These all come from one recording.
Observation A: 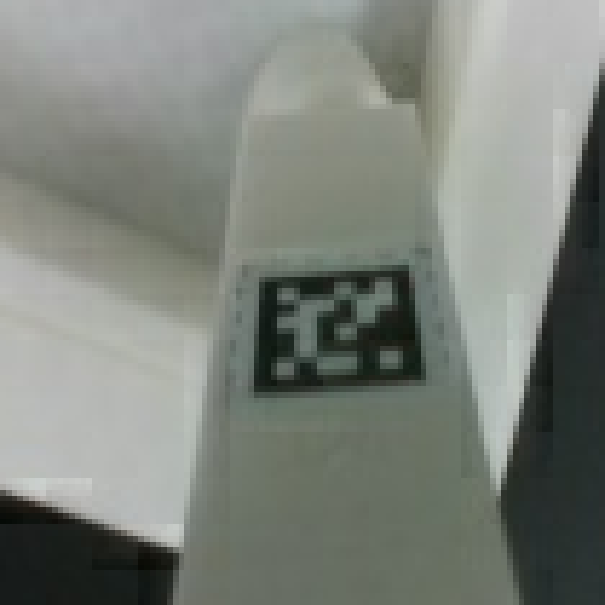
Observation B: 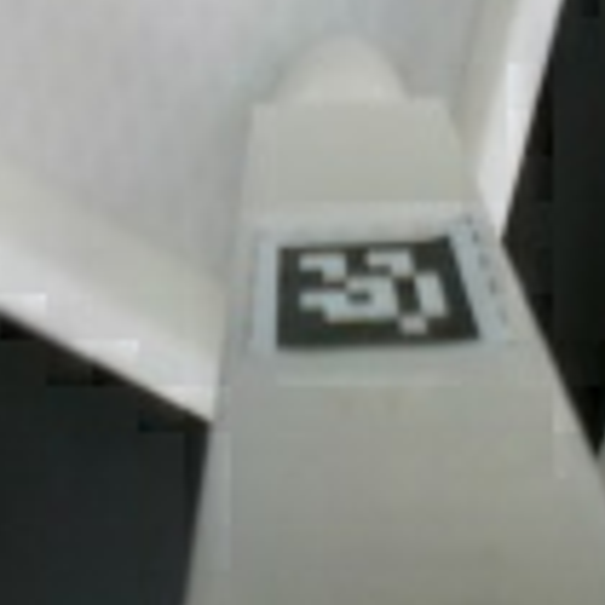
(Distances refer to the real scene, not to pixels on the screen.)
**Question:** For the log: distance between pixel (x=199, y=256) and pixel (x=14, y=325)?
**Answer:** about 39 millimetres

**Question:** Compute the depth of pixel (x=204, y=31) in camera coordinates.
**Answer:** about 177 millimetres

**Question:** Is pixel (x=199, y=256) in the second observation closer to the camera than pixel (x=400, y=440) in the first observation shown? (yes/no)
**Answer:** no

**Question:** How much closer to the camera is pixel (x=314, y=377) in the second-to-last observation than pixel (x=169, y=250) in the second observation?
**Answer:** 81 millimetres

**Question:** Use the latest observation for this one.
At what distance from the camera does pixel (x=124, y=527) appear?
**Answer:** about 195 millimetres

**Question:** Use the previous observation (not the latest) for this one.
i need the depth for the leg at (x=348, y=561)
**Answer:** about 82 millimetres

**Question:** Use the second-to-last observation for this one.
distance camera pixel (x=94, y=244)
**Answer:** about 187 millimetres

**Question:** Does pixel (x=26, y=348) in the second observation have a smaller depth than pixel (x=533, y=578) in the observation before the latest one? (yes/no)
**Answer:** yes

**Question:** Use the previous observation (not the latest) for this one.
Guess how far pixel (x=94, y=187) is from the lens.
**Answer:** about 196 millimetres

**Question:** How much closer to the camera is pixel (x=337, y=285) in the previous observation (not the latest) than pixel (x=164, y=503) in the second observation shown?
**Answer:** 78 millimetres

